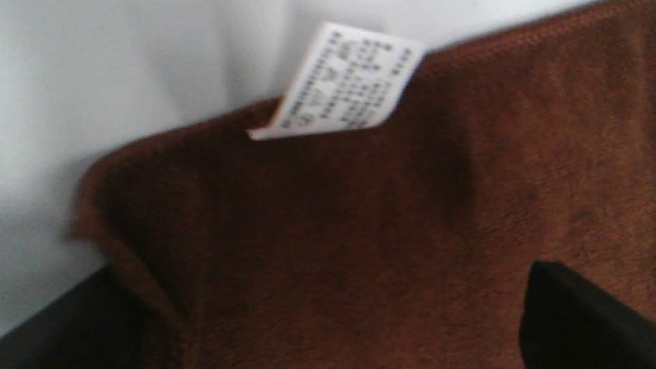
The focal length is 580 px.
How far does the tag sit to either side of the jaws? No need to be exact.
5 mm right.

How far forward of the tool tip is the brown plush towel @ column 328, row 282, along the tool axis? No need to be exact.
13 mm.

